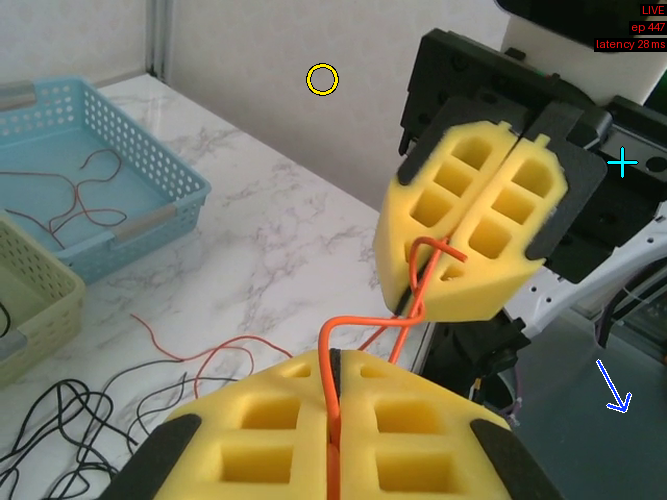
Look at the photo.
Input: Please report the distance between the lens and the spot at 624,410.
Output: Roughly 0.63 m.
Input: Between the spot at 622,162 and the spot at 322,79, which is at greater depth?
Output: The spot at 322,79.
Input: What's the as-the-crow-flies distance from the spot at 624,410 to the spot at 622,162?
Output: Roughly 0.68 m.
